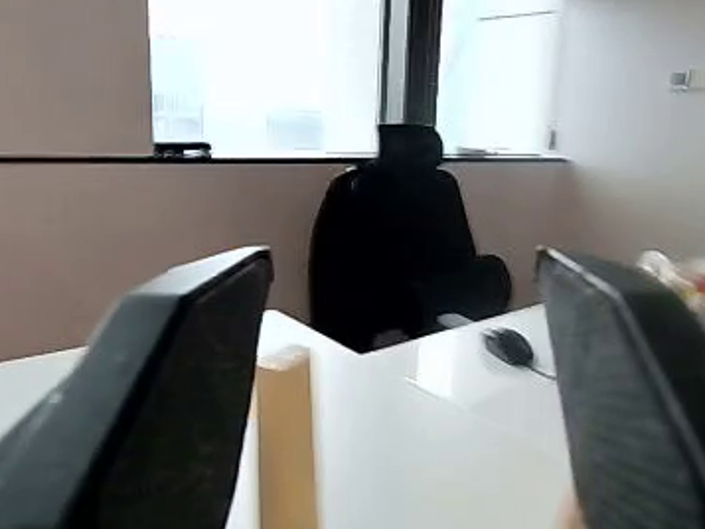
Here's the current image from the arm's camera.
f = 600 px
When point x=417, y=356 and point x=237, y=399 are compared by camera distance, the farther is point x=417, y=356.
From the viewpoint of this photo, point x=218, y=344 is 8.2 centimeters away.
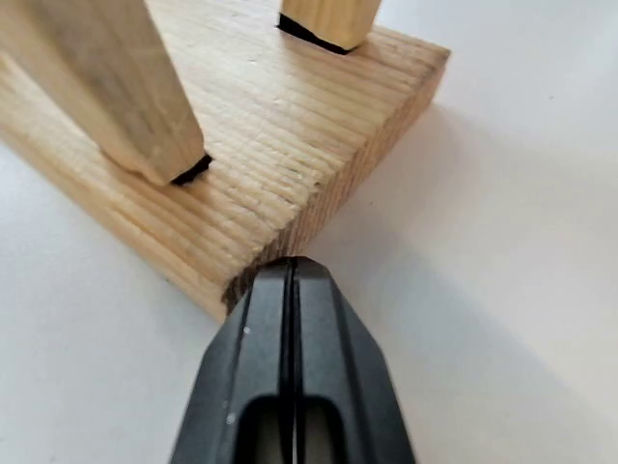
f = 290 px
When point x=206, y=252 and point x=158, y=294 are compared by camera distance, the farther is point x=158, y=294.
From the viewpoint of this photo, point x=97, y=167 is 10.2 centimeters away.
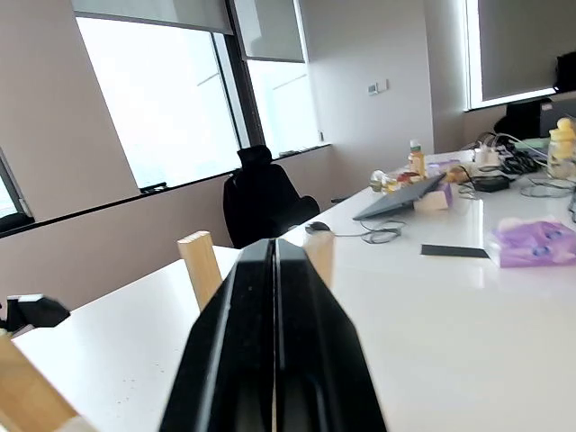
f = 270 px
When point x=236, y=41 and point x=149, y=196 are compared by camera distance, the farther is point x=236, y=41.
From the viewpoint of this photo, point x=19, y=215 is 118.4 centimeters away.
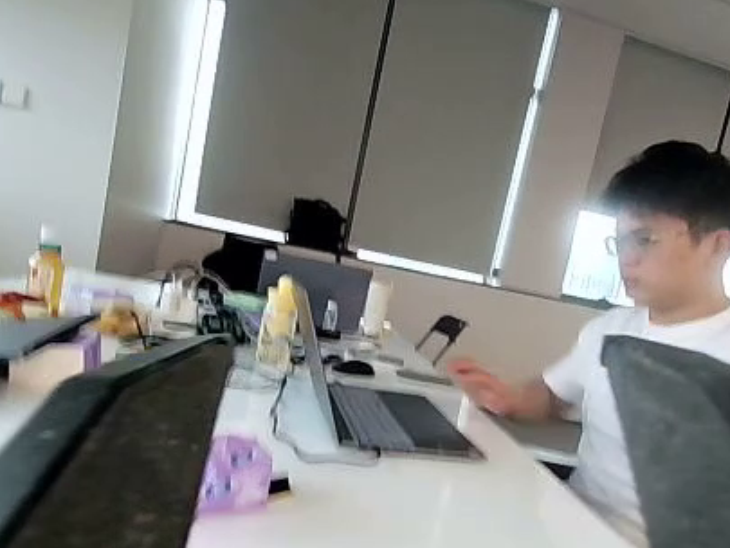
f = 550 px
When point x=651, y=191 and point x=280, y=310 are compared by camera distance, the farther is point x=280, y=310.
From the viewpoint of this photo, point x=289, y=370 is 114.3 centimeters away.
